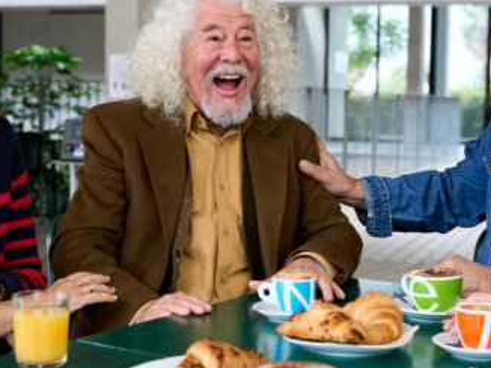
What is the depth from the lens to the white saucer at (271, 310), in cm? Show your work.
Opposite edges: (252, 303), (287, 318)
Real size across the line of sight ≈ 7.7 cm
Size in pixels = √((287 - 252)² + (318 - 303)²) = 38 px
Focal length ≈ 1000 px
Distance from the camera = focal length · real size / size in pixels = 1000 · 7.7 / 38 = 202.6 cm
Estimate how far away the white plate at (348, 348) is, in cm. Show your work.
Opposite edges: (283, 339), (418, 326)
Real size across the line of sight ≈ 22.9 cm
Size in pixels = √((418 - 283)² + (339 - 326)²) = 136 px
Distance from the camera = focal length · real size / size in pixels = 1000 · 22.9 / 136 = 168.4 cm
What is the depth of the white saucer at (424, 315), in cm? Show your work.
Opposite edges: (395, 300), (450, 314)
Real size across the line of sight ≈ 11.2 cm
Size in pixels = √((450 - 395)² + (314 - 300)²) = 57 px
Distance from the camera = focal length · real size / size in pixels = 1000 · 11.2 / 57 = 196.5 cm
